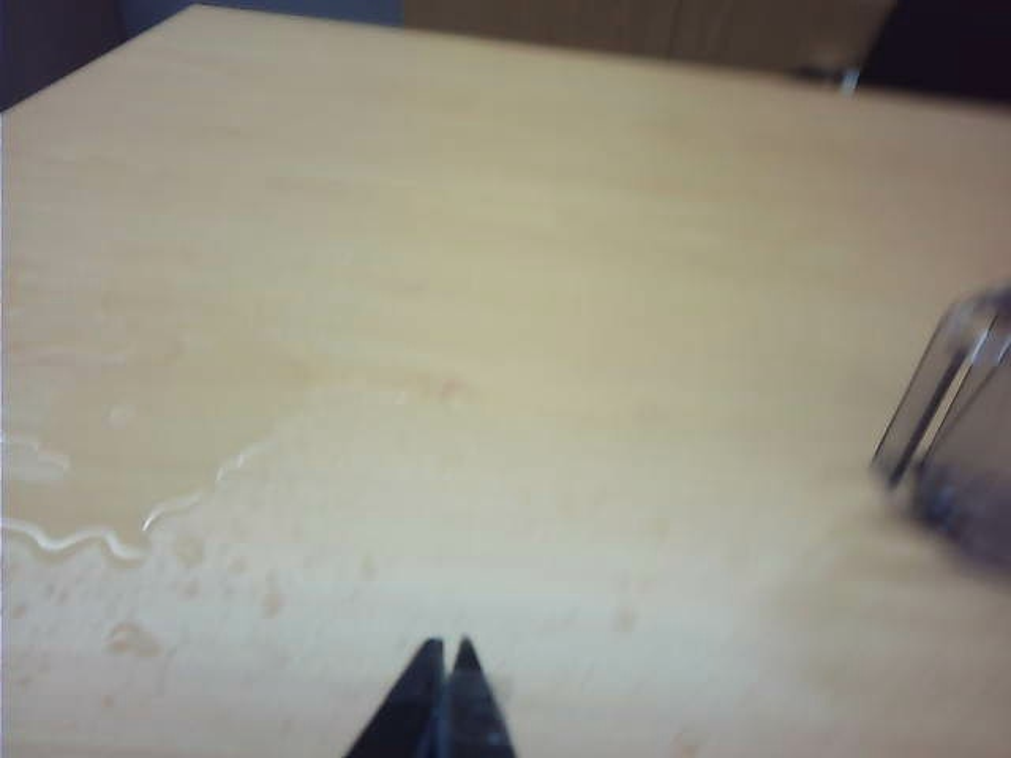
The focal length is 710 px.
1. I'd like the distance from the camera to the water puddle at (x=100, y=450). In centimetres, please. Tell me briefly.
In camera coordinates, the water puddle at (x=100, y=450) has a depth of 28.6 centimetres.
